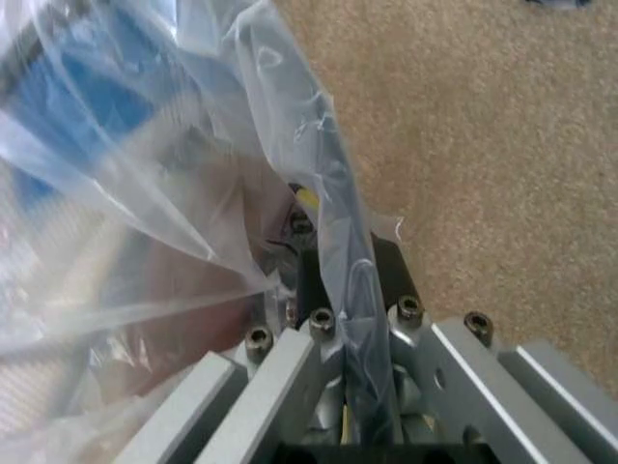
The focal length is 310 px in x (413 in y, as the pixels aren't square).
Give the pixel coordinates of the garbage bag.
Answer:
[144, 174]

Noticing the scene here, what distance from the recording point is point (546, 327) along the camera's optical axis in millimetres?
251

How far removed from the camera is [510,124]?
0.895ft

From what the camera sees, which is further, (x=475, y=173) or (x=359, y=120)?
(x=359, y=120)

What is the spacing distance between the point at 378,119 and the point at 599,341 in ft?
0.77

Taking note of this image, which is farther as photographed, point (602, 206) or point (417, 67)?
point (417, 67)

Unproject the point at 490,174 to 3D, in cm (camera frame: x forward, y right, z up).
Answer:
(27.8, 16.6, 4.0)

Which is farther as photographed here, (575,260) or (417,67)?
(417,67)

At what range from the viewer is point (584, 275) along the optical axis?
0.24 meters

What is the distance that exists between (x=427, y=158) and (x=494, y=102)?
67 mm

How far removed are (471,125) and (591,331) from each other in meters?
0.15

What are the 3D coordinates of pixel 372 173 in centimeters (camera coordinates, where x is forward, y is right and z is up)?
(33.7, 7.2, 4.9)

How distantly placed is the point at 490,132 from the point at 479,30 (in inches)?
2.96

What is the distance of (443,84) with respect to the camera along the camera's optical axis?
304 mm

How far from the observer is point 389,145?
1.079 ft

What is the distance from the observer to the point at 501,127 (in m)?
0.28

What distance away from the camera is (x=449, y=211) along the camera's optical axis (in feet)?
0.97

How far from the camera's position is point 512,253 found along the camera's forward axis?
267mm
